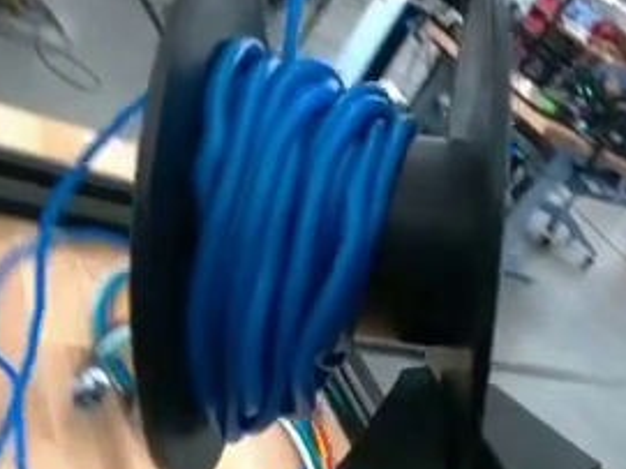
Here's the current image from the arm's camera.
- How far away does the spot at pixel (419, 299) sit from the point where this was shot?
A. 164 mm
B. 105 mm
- B.
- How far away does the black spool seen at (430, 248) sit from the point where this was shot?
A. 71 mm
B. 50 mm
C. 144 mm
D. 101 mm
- D.
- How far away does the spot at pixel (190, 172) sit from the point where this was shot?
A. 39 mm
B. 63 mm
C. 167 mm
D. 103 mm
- D.
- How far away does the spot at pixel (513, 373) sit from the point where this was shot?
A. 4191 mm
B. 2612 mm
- B.
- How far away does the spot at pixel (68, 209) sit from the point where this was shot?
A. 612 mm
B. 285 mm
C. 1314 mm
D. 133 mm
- A.
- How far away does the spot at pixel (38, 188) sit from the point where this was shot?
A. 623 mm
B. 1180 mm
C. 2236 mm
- A.
